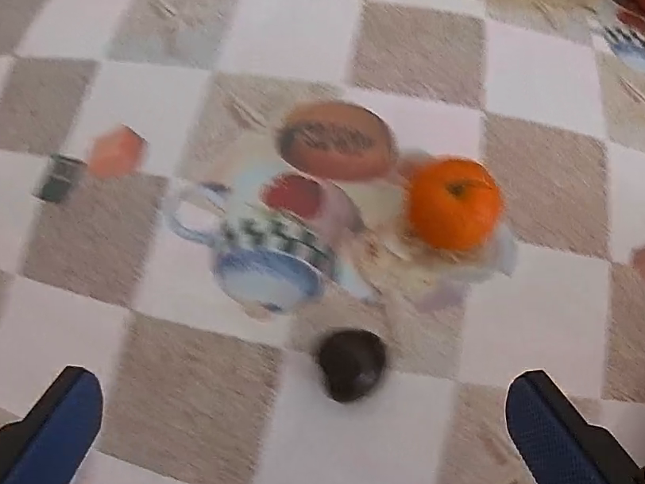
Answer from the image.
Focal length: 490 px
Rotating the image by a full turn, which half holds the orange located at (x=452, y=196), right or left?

right

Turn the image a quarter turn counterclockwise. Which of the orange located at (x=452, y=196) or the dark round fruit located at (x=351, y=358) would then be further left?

the orange

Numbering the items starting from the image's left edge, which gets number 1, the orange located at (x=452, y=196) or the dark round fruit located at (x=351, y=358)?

the dark round fruit

